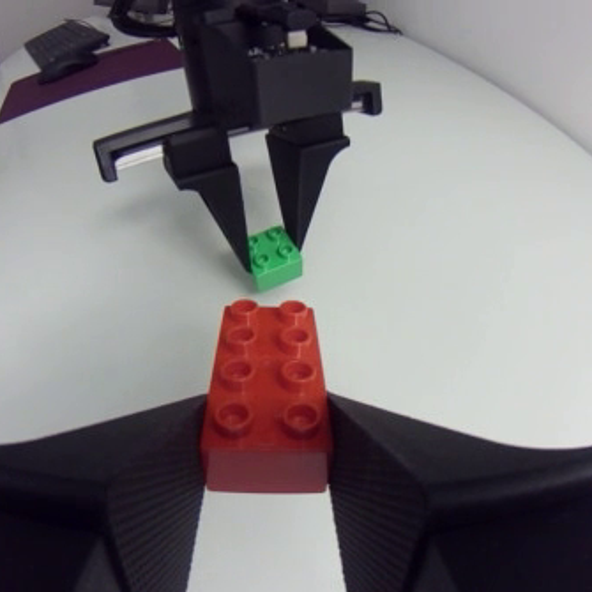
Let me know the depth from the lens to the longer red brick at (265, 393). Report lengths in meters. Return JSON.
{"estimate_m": 0.109}
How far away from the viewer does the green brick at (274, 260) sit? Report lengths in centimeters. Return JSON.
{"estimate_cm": 24.4}
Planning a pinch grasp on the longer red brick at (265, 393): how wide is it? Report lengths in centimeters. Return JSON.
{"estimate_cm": 3.2}
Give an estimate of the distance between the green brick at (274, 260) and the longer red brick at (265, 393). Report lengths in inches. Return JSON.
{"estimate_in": 5.6}
